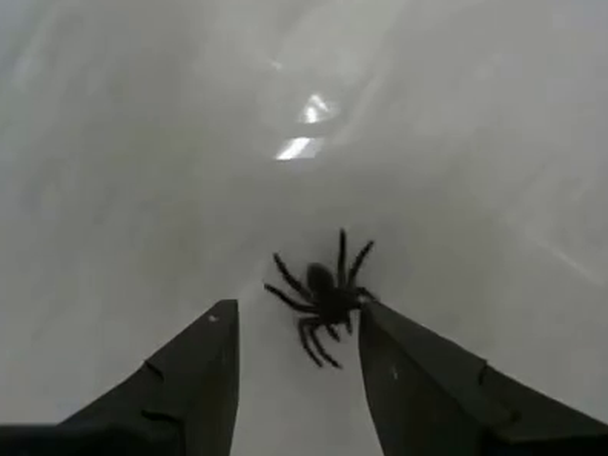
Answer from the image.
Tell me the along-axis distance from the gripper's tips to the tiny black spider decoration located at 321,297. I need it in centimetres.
1.9 centimeters from the fingertips.
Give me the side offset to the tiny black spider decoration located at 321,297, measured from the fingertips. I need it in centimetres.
Best guess: 0.7 centimeters to the right.
